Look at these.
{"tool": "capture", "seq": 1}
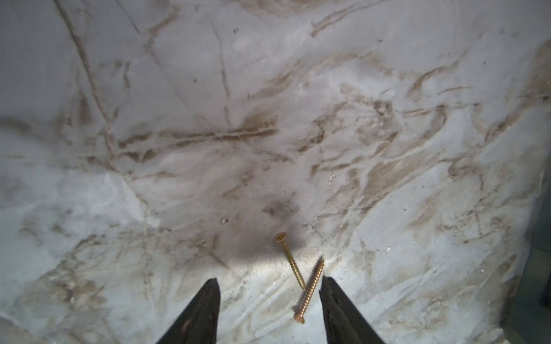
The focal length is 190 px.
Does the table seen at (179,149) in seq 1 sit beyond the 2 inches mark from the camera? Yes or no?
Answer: yes
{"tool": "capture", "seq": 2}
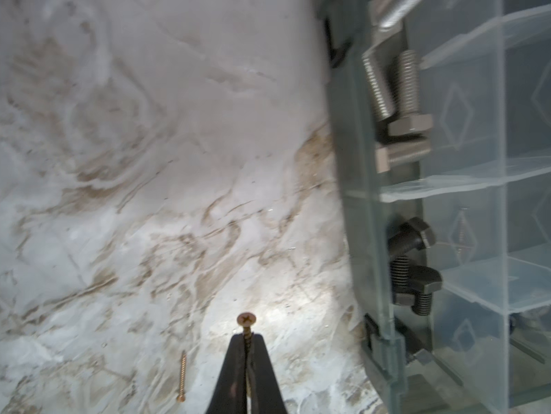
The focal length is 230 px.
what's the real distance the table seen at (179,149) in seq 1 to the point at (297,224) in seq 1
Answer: Roughly 3 inches in a straight line.
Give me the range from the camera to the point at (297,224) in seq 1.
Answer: Close to 4 inches.
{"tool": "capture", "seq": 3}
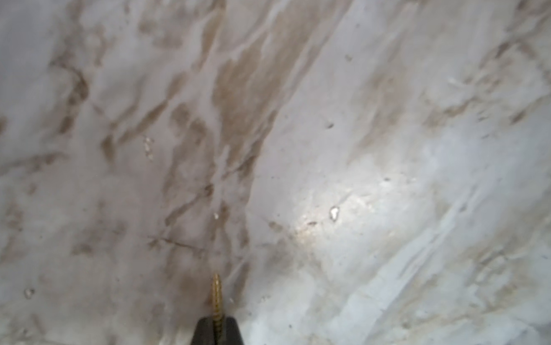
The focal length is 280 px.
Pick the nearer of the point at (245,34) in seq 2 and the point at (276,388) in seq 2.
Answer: Going with the point at (276,388) in seq 2.
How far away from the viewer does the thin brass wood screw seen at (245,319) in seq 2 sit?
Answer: The thin brass wood screw seen at (245,319) in seq 2 sits about 4 inches away.
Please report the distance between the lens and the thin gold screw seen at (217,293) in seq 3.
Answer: Approximately 4 inches.
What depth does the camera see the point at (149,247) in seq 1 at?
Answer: Somewhere near 4 inches.
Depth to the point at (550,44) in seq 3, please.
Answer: The camera is 4 inches from the point at (550,44) in seq 3.
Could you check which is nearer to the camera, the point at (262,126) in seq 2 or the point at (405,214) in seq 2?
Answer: The nearer one is the point at (262,126) in seq 2.
